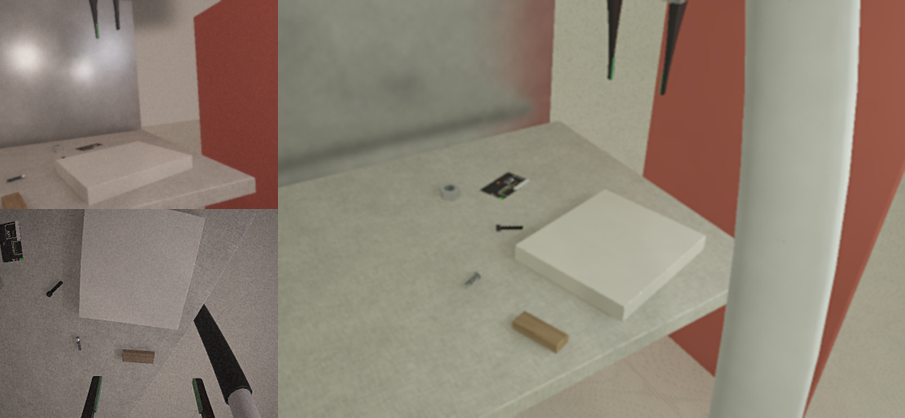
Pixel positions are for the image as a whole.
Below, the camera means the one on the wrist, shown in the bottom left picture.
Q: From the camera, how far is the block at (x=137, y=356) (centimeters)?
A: 49.3 centimeters
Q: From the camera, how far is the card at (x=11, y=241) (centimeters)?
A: 38.2 centimeters
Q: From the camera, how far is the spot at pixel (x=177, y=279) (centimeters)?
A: 39.7 centimeters
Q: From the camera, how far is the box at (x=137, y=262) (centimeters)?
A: 38.4 centimeters
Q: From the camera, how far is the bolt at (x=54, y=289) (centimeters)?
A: 42.5 centimeters
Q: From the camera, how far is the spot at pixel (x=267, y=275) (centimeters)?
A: 109.6 centimeters
